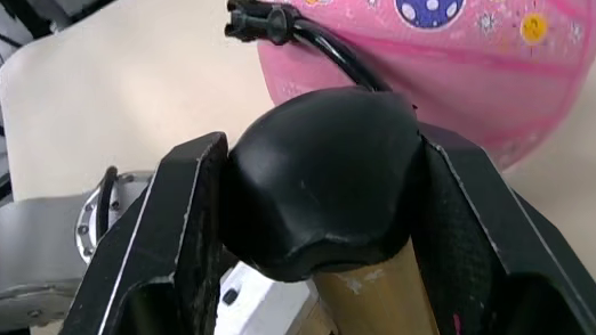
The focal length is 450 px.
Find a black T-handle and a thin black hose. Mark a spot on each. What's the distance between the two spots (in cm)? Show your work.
Black T-handle: pixel (321, 176), depth ≈ 7.5 cm
Thin black hose: pixel (335, 48), depth ≈ 15.8 cm
Gap across the image ≈ 3.8 cm
Depth gap = 15.8 − 7.5 = 8.3 cm
Total distance = √(gap across the image² + depth gap²) = √(3.8² + 8.3²) = 9.1 cm
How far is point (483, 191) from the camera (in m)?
0.066
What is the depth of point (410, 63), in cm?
17.2
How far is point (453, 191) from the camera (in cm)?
6.8
